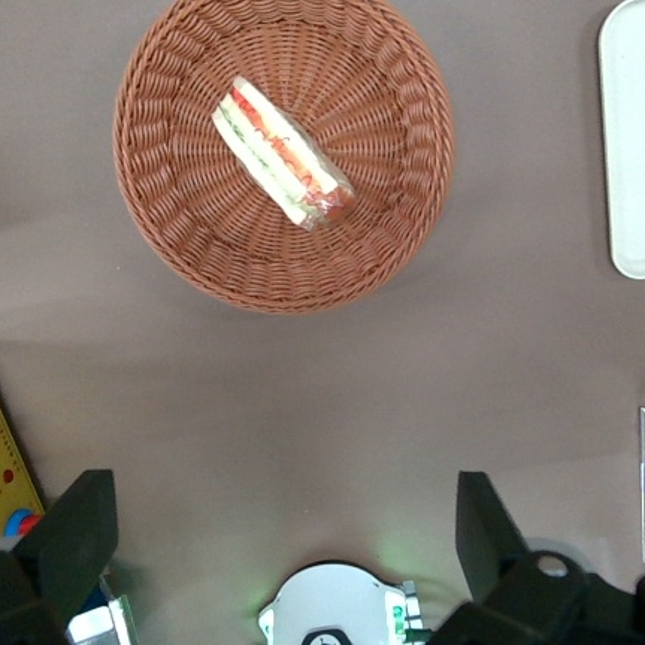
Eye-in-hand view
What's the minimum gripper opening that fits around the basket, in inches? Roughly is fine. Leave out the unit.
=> 11
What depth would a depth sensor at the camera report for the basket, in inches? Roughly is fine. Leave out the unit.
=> 20
